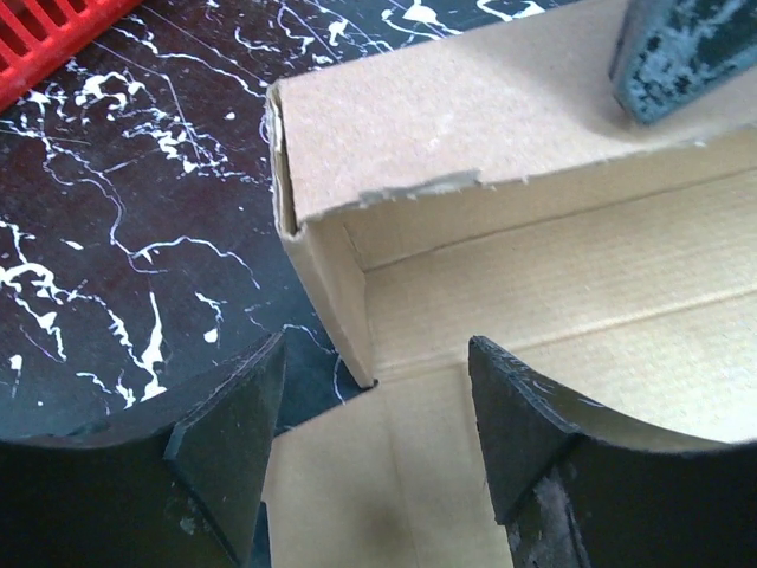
### Which direction, left or right, aligns the end effector with the cardboard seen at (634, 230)? Return JSON.
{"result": "right"}

### Would the gripper still be short of the cardboard after advancing 3 cm in the direction it points? Return JSON.
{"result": true}

